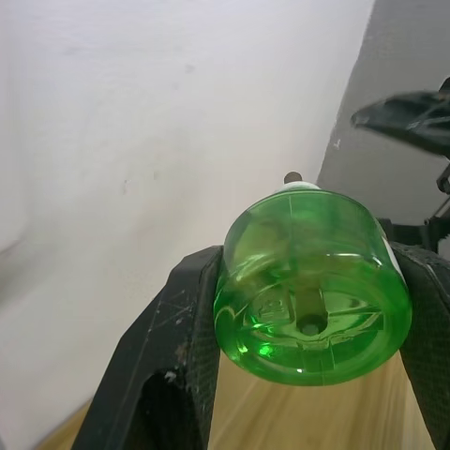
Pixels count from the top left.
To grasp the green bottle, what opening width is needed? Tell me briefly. 4.1cm or so.
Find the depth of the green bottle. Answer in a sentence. I'd estimate 7.7cm.
